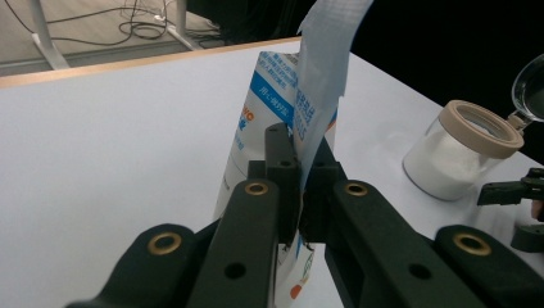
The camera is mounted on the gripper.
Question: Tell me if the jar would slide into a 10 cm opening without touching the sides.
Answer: yes

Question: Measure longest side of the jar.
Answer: 11.7 cm

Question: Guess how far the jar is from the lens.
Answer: 28.7 cm

